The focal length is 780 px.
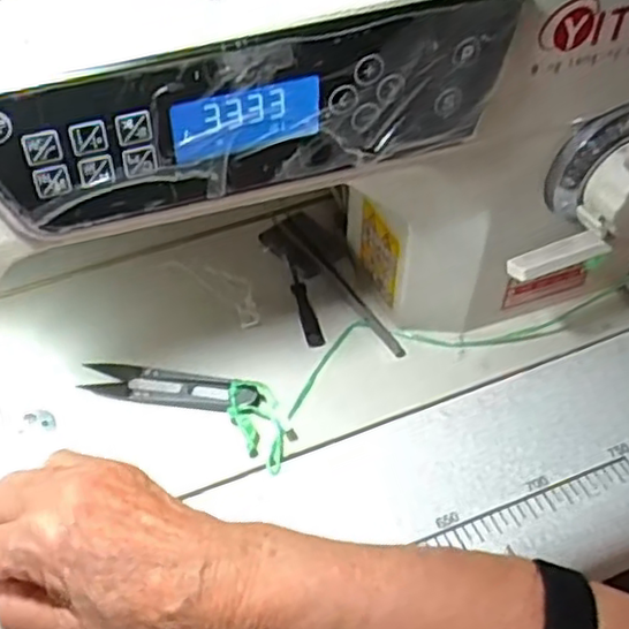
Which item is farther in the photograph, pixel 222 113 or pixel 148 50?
pixel 222 113

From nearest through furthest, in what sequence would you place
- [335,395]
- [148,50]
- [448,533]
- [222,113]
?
[148,50] → [222,113] → [448,533] → [335,395]

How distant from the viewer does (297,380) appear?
1.379 feet

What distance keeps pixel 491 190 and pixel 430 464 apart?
0.449ft

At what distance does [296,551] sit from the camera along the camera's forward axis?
0.316 m

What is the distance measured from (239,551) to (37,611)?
3.26 inches

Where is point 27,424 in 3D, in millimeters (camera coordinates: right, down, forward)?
(-151, 58, 401)

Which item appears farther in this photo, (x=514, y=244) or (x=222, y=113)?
(x=514, y=244)

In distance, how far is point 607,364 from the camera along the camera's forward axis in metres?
0.423

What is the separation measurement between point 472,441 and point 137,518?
17.7 centimetres

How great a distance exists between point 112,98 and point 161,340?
0.664 feet

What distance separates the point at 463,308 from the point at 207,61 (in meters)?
0.217

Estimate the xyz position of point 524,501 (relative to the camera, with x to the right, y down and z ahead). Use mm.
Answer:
(101, 91, 375)

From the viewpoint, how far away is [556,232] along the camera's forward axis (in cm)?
38.8

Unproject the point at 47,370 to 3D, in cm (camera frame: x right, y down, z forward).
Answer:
(-14.8, 3.1, 42.6)

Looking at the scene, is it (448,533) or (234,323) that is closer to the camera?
(448,533)

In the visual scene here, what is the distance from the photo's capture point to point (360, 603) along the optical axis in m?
0.305

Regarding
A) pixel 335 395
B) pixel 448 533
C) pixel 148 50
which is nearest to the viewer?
pixel 148 50

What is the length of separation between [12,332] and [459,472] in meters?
0.262

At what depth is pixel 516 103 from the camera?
1.092 feet

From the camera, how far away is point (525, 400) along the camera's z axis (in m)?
0.411

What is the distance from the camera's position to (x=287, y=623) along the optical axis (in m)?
0.299

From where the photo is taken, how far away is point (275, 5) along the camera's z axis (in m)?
0.271
